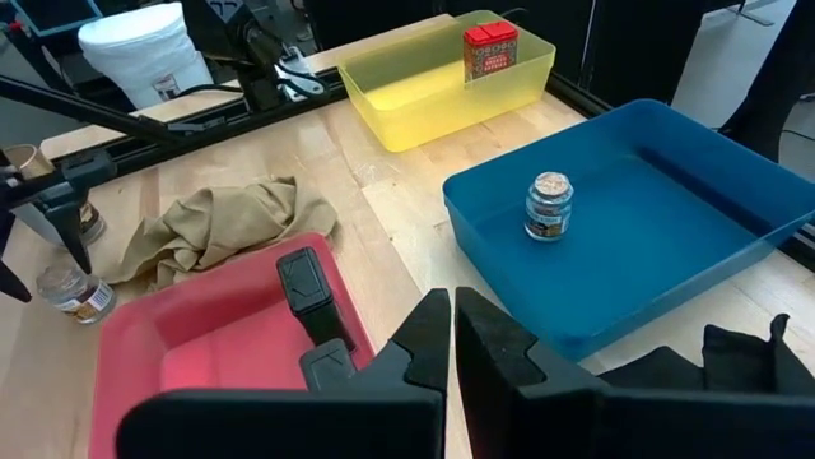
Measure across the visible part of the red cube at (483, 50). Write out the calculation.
Real size ~ 6.7 cm
Opposite edges: (464, 52), (515, 49)
Size in pixels = sqrt((515 - 464)**2 + (52 - 49)**2) = 51 px
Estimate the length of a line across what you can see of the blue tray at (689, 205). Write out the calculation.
Real size ~ 25.7 cm
Opposite edges: (489, 283), (737, 145)
Size in pixels = sqrt((737 - 489)**2 + (283 - 145)**2) = 284 px
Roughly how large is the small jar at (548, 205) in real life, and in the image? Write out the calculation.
Real size ~ 6.4 cm
Opposite edges: (544, 239), (552, 172)
Size in pixels = sqrt((552 - 544)**2 + (239 - 172)**2) = 67 px
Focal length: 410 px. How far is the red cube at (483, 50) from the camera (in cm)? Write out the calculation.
Depth = focal length * real size / size in pixels = 410 * 6.7 / 51 = 53.9 cm
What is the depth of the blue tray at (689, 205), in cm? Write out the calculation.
Depth = focal length * real size / size in pixels = 410 * 25.7 / 284 = 37.1 cm
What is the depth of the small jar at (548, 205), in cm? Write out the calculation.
Depth = focal length * real size / size in pixels = 410 * 6.4 / 67 = 39.2 cm
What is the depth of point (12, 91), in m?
0.456
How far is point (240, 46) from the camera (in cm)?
52.6
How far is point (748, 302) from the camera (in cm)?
33.1
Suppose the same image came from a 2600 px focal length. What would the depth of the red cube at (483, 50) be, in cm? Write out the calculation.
Depth = focal length * real size / size in pixels = 2600 * 6.7 / 51 = 341.6 cm
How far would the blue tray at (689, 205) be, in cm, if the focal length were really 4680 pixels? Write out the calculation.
Depth = focal length * real size / size in pixels = 4680 * 25.7 / 284 = 423.5 cm
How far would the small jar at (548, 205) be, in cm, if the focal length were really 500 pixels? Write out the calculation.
Depth = focal length * real size / size in pixels = 500 * 6.4 / 67 = 47.8 cm
